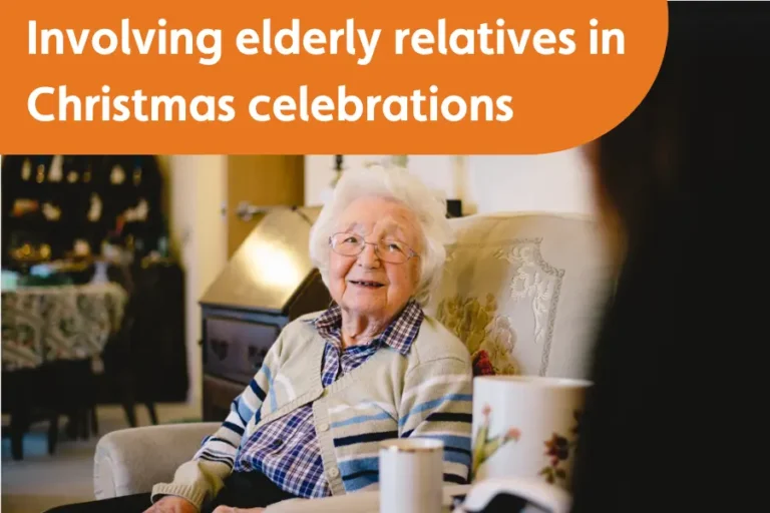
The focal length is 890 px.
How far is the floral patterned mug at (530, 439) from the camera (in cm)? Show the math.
Opposite edges: (472, 432), (578, 432)
Actual size ~ 11.3 cm
Apparent size = 578 - 472 = 106 px
Distance from the camera = focal length * actual size / apparent size = 890 * 11.3 / 106 = 94.9 cm
